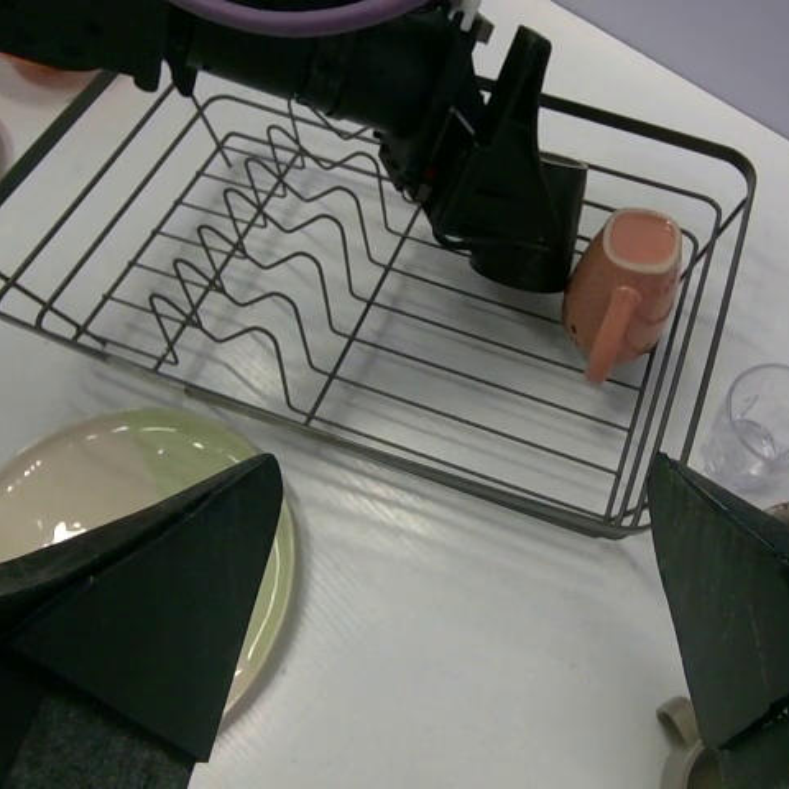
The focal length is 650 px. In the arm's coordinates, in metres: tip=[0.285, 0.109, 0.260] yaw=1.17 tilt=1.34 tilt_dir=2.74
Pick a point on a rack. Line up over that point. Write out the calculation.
Rack: pixel (253, 270)
Going straight down, the gripper lands at: (470, 615)
Offset right in the image ~ -0.162 m
Offset up in the image ~ 0.236 m
Image right, in the arm's axes = (cos(yaw), sin(yaw)) = (cos(1.17), sin(1.17)) = (0.390, 0.921)
Image up, in the arm's axes = (-sin(yaw), cos(yaw)) = (-0.921, 0.390)
Move = offset right * image right + offset up * image up = -0.162 * (0.390, 0.921) + 0.236 * (-0.921, 0.390) = (-0.281, -0.057) m
Goal = tip + move = (0.285, 0.109) + (-0.281, -0.057) = (0.004, 0.052) m
Distance to move = sqrt((-0.281)**2 + (-0.057)**2) = 0.287 m
Lined up before moving (within 0.02 m)? 0.287 >= 0.02, so no
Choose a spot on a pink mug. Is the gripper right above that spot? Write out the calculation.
Pink mug: pixel (620, 299)
Going straight down, the gripper lands at: (470, 615)
Offset right in the image ~ 0.081 m
Offset up in the image ~ 0.155 m
Image right, in the arm's axes = (cos(yaw), sin(yaw)) = (cos(1.17), sin(1.17)) = (0.390, 0.921)
Image up, in the arm's axes = (-sin(yaw), cos(yaw)) = (-0.921, 0.390)
Move = offset right * image right + offset up * image up = 0.081 * (0.390, 0.921) + 0.155 * (-0.921, 0.390) = (-0.111, 0.135) m
Goal = tip + move = (0.285, 0.109) + (-0.111, 0.135) = (0.174, 0.244) m
Distance to move = sqrt((-0.111)**2 + 0.135**2) = 0.175 m
Lined up (within 0.02 m)? 0.175 >= 0.02, so no
